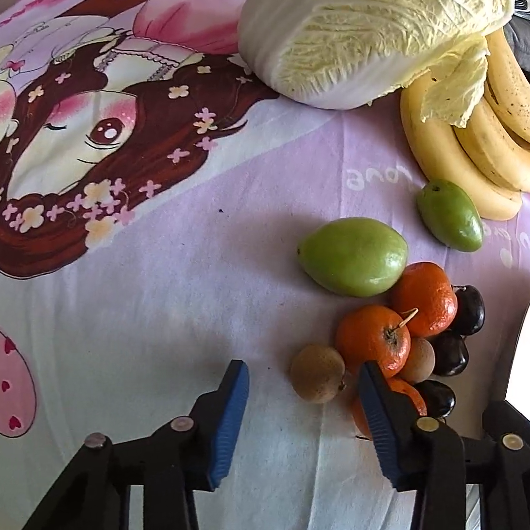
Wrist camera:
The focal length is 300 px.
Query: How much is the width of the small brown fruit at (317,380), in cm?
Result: Around 2.6 cm
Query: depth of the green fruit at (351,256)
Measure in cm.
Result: Around 12.9 cm
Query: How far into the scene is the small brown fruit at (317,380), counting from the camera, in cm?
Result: Around 12.4 cm
